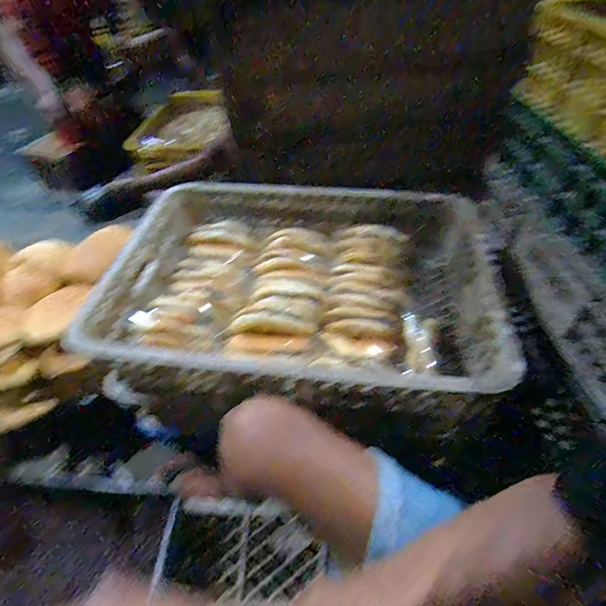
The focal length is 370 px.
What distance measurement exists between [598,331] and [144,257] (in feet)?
2.471

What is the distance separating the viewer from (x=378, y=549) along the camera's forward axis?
1.140 ft

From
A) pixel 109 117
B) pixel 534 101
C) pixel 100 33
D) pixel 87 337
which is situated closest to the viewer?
pixel 534 101

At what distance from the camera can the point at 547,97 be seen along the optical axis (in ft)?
1.435

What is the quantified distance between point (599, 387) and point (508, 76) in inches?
18.23

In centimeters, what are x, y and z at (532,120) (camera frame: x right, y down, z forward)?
(30.4, -24.1, 48.5)

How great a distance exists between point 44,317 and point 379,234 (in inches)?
27.49

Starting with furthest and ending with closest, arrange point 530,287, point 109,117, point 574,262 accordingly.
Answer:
1. point 109,117
2. point 530,287
3. point 574,262

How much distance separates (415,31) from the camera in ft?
1.637

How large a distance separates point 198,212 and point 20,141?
149.1cm

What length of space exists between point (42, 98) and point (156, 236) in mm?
1385

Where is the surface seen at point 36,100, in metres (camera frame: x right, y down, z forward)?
(-1.157, -0.878, 1.594)

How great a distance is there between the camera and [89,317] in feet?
1.780

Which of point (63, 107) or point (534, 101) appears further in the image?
point (63, 107)

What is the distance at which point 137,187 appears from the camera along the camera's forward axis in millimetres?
1535

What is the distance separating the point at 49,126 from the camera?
1.600 metres

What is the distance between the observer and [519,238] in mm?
659

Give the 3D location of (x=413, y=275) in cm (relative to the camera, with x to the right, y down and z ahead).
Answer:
(22.1, -5.6, 73.3)

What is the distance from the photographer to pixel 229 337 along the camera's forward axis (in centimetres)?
58.5

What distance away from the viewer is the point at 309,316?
60.1 centimetres

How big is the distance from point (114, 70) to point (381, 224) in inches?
58.55

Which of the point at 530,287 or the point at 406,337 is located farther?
the point at 530,287

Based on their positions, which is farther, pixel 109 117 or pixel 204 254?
pixel 109 117
